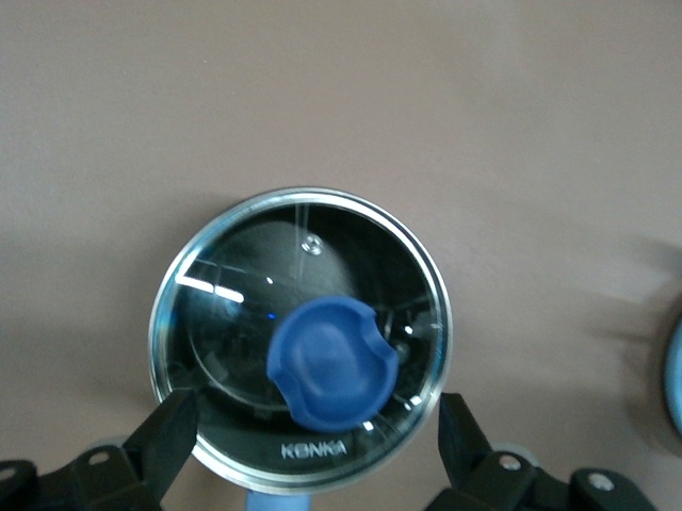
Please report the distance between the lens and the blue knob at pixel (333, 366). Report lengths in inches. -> Estimated at 7.6 inches.
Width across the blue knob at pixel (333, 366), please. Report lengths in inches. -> I'd say 2.1 inches.
